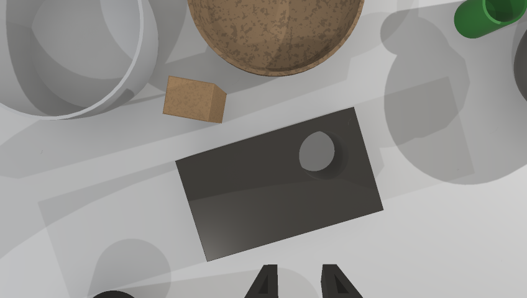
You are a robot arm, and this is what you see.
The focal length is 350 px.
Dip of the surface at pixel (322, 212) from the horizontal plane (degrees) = 0
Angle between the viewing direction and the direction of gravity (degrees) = 3
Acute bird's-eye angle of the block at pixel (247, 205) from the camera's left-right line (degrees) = 17
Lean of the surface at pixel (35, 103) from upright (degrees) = 9
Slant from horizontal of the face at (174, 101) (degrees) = 0
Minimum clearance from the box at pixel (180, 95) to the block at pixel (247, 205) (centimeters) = 2
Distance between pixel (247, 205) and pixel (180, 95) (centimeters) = 9
